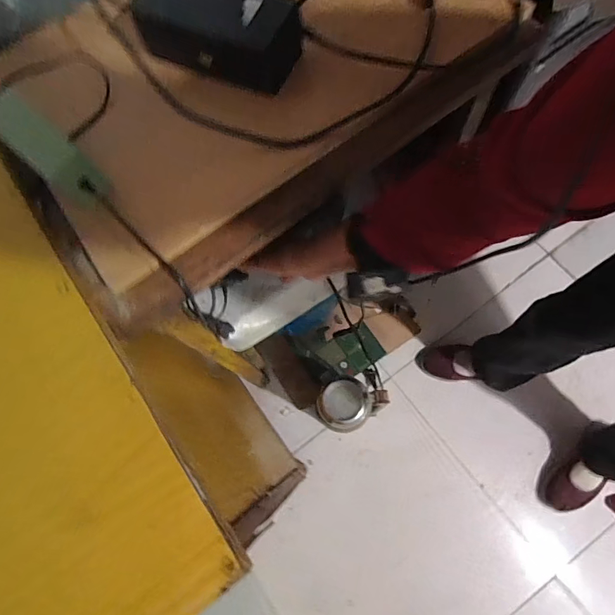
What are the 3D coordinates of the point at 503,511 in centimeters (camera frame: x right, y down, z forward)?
(50.8, 53.0, 100.3)

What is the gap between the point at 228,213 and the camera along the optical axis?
1.398 ft

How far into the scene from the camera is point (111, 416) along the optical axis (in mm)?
322

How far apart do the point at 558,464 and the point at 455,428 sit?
257 mm

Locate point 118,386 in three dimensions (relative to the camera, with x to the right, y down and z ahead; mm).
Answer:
(-161, 67, 331)

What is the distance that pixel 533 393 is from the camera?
108.2 centimetres

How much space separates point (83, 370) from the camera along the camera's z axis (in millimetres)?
335

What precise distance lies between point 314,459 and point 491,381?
510mm

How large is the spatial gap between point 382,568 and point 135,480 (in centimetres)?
96.5

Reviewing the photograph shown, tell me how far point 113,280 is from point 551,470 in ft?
3.661

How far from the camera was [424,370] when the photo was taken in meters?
1.130

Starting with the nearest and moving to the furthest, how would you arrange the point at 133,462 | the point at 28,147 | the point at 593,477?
the point at 133,462
the point at 28,147
the point at 593,477

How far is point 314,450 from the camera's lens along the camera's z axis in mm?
1078

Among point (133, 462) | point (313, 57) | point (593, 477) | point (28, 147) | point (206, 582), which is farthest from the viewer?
point (593, 477)

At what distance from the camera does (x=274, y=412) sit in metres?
1.107

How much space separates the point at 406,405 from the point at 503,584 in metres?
0.492

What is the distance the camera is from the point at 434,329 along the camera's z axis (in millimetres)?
1164

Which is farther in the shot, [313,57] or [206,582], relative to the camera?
[313,57]

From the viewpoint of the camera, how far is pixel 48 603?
0.927 ft

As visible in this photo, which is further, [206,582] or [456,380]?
[456,380]

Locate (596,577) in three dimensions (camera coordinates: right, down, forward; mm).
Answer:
(708, 664, 947)

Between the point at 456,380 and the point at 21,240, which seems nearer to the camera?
the point at 21,240

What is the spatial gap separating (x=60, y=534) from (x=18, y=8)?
612 mm
